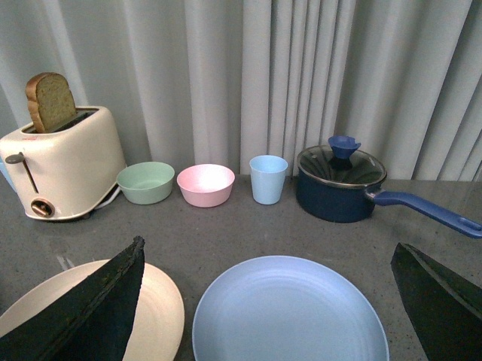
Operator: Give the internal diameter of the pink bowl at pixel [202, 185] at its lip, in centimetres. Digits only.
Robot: 11
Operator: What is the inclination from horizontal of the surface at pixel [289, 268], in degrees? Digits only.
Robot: 46
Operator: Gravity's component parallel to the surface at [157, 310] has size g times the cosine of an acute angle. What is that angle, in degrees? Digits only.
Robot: 67
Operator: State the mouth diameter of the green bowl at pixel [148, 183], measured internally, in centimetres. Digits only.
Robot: 11
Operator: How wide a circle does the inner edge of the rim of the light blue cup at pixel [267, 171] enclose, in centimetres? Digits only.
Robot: 7
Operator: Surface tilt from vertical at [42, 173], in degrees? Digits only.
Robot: 1
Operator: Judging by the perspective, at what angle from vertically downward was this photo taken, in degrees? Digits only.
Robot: 61
